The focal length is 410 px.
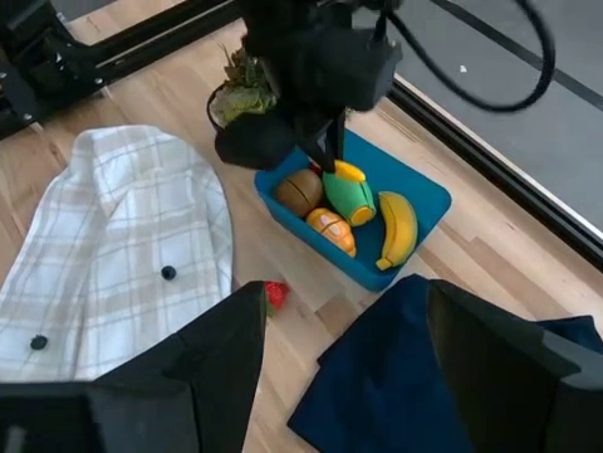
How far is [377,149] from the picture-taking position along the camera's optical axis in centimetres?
45.6

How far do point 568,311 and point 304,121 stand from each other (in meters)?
0.341

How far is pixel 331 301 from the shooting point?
0.444m

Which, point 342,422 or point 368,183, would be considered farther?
point 368,183

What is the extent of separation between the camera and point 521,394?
6.5 cm

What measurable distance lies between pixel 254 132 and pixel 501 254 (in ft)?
1.048

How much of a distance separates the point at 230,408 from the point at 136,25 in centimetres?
73.3

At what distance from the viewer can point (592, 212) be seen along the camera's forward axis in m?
1.414

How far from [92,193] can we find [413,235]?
0.387m

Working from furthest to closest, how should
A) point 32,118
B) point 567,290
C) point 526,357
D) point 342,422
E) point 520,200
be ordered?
1. point 32,118
2. point 520,200
3. point 567,290
4. point 342,422
5. point 526,357

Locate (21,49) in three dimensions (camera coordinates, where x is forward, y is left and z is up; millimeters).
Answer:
(497, 335, 212)

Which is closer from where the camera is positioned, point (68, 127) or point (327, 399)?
point (327, 399)

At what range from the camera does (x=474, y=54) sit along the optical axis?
184.8 centimetres

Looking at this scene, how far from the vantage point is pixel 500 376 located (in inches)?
2.78

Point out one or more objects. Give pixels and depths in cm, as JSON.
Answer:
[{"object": "teal tupperware", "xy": [425, 199], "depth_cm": 45.2}]

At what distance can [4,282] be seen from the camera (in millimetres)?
475

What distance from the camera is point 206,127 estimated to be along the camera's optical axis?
574 mm

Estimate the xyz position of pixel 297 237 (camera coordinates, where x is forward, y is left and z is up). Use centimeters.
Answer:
(48.3, 0.5, -1.2)
